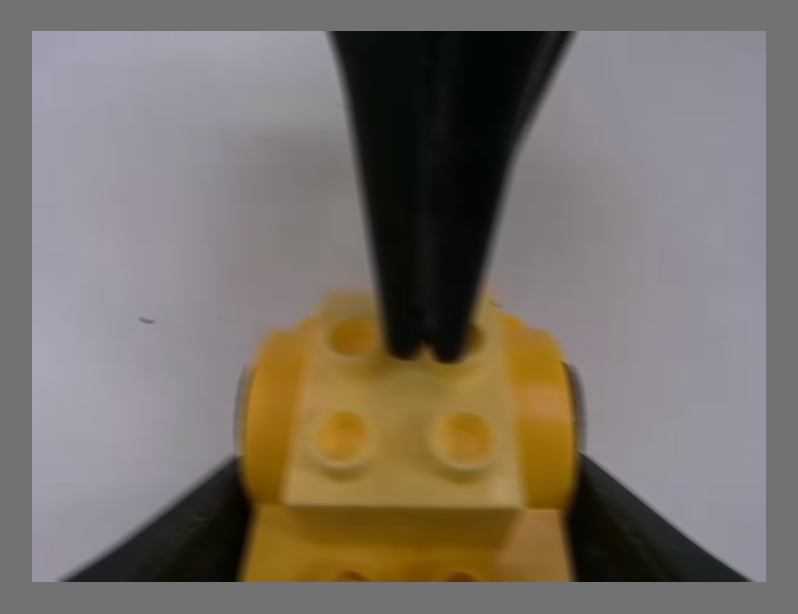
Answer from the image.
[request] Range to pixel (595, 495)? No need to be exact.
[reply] 3 in
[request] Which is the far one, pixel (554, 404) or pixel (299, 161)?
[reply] pixel (299, 161)
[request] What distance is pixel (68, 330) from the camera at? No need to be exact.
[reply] 5 in
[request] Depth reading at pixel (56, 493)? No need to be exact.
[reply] 4 in
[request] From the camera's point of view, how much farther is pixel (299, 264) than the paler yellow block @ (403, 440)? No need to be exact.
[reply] 3 in
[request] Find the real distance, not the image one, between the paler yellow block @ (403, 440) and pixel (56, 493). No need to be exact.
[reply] 3 in
